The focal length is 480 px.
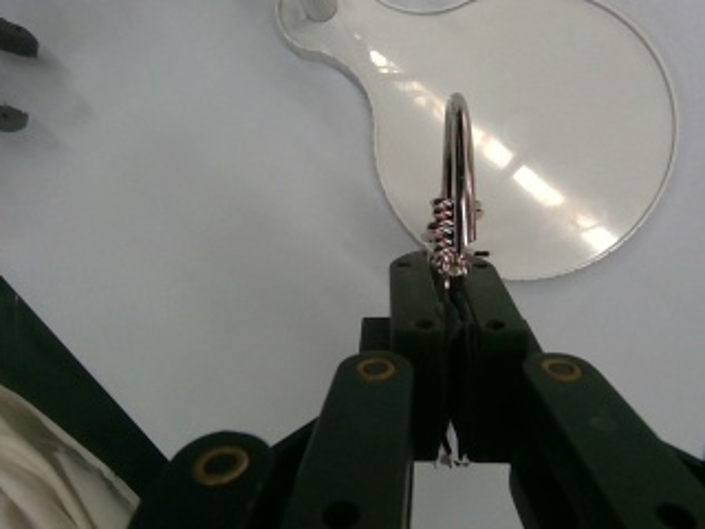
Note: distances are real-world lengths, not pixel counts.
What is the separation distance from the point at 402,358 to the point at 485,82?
0.799ft

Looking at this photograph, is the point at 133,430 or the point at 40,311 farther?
the point at 133,430

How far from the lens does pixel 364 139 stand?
301mm

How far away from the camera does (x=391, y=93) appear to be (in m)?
0.29

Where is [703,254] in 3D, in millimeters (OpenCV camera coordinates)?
(199, -6, 251)

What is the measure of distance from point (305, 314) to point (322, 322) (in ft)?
0.04

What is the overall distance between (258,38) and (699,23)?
10.47 inches

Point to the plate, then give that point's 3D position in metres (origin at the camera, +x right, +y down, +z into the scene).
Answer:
[560,122], at (0.119, -0.081, 0.263)

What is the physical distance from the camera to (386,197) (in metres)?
0.30

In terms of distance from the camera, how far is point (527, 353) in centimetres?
7.7

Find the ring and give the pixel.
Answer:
(457, 166)

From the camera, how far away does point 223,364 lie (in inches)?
12.82

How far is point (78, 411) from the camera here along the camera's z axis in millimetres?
435

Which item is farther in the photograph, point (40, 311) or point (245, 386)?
point (40, 311)

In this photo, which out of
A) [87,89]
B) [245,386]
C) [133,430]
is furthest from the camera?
[133,430]

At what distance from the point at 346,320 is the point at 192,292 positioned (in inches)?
4.23

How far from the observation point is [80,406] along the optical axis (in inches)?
17.11

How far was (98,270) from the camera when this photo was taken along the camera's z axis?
0.35 meters

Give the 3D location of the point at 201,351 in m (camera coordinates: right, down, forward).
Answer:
(-0.099, 0.058, 0.329)
